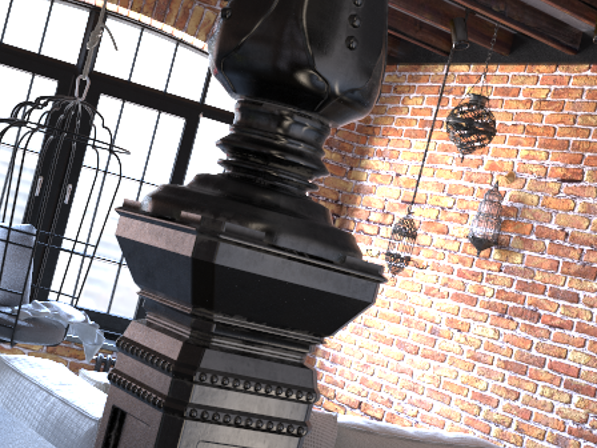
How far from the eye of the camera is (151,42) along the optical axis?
4469 cm

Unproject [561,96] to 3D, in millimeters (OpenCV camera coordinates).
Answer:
(1327, -641, 5933)

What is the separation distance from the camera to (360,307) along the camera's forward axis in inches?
43.4

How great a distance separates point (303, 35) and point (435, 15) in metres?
5.07

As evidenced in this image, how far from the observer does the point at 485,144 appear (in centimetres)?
589

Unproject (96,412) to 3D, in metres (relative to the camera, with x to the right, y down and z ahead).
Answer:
(-0.63, 0.59, 3.71)

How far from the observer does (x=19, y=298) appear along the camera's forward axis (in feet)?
18.9

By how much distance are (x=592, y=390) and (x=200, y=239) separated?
4553 mm

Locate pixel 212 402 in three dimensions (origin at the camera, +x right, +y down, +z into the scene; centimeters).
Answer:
(-8, 16, 106)

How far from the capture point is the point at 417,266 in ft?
21.6

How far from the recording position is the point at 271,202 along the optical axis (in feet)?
3.54

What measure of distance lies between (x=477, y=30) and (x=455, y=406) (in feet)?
6.41

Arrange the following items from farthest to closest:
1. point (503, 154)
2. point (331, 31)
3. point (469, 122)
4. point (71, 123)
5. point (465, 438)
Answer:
point (71, 123)
point (503, 154)
point (469, 122)
point (465, 438)
point (331, 31)

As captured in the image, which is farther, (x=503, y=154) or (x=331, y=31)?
(x=503, y=154)

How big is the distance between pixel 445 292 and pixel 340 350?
3.15ft

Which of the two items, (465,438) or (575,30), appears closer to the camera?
(465,438)

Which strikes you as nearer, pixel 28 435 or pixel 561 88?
pixel 28 435

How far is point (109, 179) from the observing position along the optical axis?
146ft

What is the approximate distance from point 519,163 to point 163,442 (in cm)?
522

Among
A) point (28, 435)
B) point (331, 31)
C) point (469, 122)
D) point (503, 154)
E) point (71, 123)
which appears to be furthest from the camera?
point (71, 123)

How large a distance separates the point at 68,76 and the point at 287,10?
20.7 feet

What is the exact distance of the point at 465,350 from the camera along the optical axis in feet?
20.0

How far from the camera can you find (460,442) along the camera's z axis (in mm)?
5360
